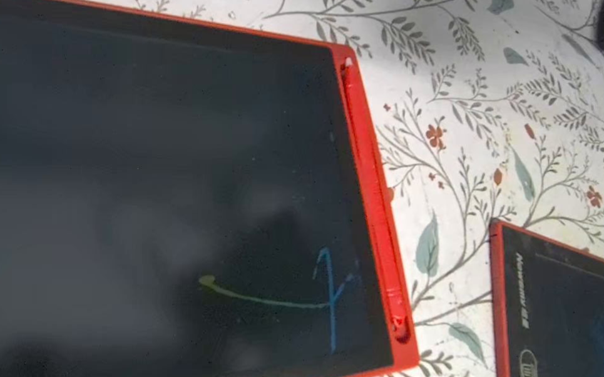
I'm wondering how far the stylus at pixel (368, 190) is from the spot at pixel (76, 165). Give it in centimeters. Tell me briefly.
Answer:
I get 12.6 cm.
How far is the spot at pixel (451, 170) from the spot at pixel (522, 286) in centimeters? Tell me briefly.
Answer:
Just about 6.6 cm.
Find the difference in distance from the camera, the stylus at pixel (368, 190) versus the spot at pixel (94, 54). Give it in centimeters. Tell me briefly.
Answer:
About 5.4 cm.
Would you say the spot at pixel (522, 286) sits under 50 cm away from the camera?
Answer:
yes
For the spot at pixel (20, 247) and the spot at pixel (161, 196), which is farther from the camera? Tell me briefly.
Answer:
The spot at pixel (161, 196) sits farther back.
